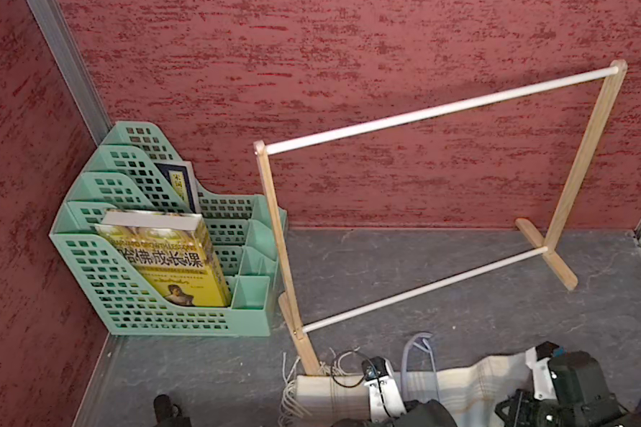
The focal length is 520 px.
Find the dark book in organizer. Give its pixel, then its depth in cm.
(181, 173), 110.3 cm
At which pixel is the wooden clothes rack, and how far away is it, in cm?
(548, 242), 116.2 cm
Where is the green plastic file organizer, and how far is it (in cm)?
(155, 254), 90.1 cm
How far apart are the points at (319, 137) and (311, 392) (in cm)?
45.3
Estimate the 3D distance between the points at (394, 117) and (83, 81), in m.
0.610
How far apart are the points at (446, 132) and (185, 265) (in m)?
0.572
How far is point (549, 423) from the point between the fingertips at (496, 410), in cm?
14.3
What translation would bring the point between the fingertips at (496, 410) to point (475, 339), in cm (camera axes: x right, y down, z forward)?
0.1, -9.5, 18.6
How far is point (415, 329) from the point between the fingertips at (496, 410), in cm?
25.5
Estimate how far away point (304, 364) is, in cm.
99.3
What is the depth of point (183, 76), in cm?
96.6
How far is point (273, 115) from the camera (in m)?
1.031
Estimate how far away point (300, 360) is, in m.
0.998
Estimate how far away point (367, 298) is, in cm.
110.5
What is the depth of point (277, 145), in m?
0.705
